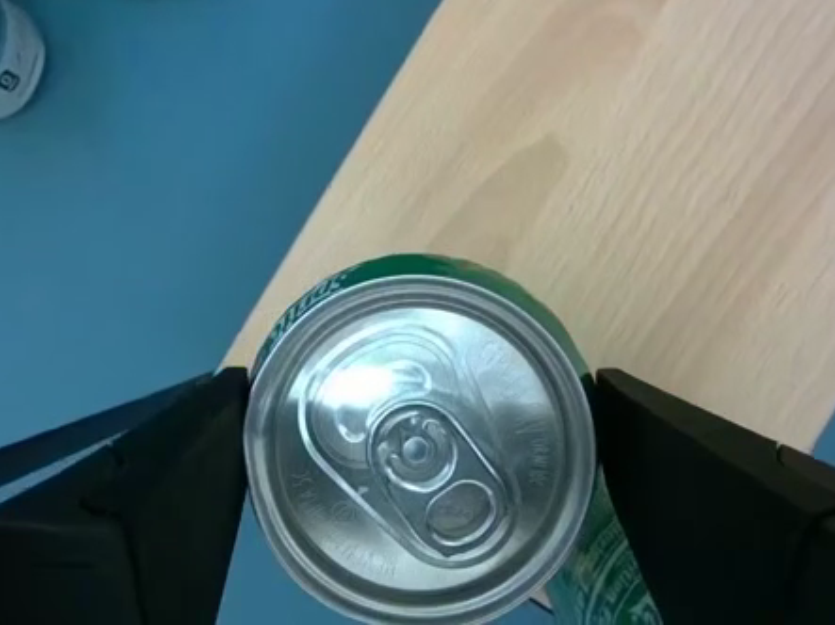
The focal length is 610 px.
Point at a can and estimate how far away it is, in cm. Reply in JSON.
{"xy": [423, 439], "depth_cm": 9.2}
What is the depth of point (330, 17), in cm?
27.0
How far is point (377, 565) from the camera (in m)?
0.092
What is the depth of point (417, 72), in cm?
22.1
